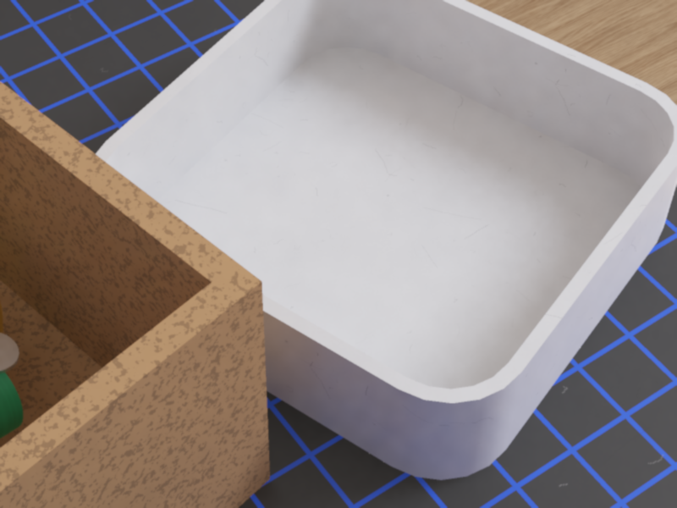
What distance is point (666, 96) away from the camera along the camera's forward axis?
0.591 metres

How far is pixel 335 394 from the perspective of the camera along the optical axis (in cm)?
52.5

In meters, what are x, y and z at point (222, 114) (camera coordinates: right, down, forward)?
(-0.052, -0.062, 0.629)

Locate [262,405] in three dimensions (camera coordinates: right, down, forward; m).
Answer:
(-0.026, 0.053, 0.490)

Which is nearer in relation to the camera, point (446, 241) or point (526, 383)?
point (526, 383)

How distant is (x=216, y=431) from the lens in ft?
1.552

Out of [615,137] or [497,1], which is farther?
[497,1]

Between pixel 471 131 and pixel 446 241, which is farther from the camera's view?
pixel 471 131

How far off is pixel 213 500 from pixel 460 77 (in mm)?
249

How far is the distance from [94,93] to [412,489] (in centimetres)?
25.4

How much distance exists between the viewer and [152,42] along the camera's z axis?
684 millimetres

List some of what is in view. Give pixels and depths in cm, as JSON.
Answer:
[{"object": "bin", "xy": [412, 209], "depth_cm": 61.4}]

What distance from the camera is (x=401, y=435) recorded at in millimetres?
516

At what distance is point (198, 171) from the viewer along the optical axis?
0.627m

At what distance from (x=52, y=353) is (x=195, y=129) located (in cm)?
12.0

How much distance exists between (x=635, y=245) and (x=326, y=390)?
0.143 meters

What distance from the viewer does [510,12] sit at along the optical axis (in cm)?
170.5

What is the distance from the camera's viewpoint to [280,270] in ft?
1.941
